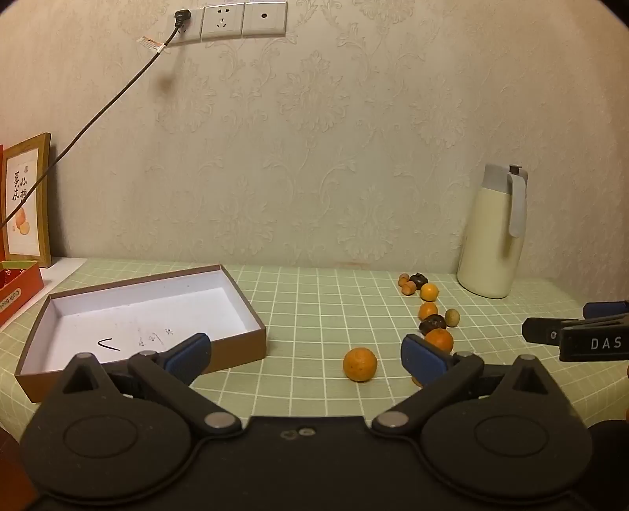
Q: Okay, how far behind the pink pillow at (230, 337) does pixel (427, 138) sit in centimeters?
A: I can't spot any pink pillow.
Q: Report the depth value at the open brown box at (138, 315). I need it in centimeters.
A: 40.3 cm
